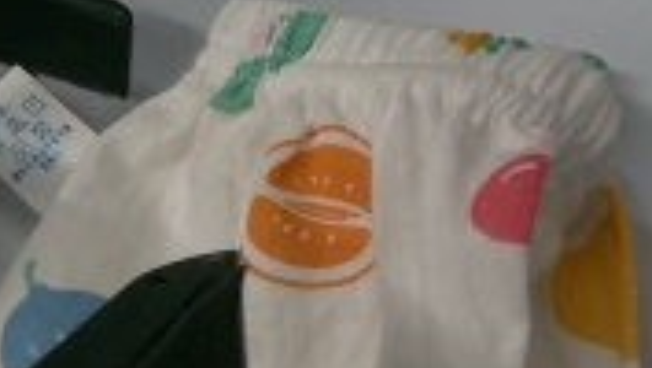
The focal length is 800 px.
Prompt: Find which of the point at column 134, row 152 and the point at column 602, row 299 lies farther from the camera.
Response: The point at column 134, row 152.

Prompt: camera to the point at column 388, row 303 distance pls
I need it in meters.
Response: 0.114 m.

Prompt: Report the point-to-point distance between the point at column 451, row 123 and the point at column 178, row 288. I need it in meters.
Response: 0.049 m.

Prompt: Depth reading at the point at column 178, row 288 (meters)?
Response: 0.083 m.

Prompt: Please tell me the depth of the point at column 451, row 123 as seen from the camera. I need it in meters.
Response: 0.114 m.

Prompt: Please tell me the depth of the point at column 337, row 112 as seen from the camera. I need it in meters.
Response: 0.131 m.

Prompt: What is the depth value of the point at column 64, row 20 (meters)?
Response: 0.213 m.

